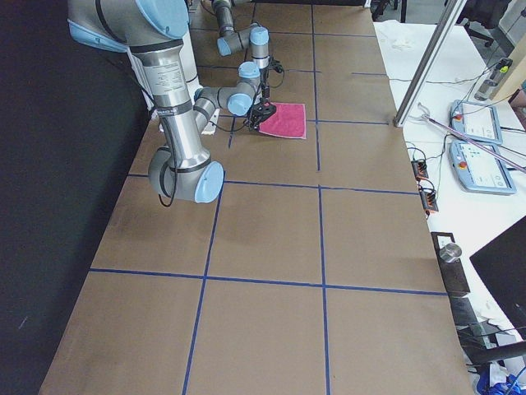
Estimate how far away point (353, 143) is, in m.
1.382
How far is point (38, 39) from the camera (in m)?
0.809
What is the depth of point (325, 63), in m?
1.733
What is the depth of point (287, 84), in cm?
162.6
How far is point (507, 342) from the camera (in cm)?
97.5
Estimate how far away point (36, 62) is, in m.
0.814
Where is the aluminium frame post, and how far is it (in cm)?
(453, 13), 101.5 cm
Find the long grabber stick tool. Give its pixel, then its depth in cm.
(427, 115), 161.8 cm
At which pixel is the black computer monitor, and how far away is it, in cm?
(502, 262), 87.9 cm
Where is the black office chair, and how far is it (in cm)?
(478, 16), 300.5 cm
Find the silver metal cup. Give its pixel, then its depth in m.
(451, 252), 1.086 m
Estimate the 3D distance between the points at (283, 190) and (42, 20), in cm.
91.4
